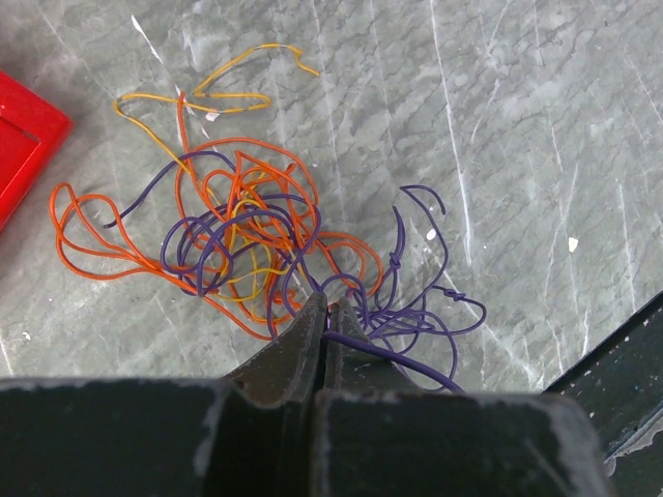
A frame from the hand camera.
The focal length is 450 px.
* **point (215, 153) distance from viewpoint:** 24.0cm
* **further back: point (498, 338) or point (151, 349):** point (498, 338)
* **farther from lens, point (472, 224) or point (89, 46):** point (472, 224)
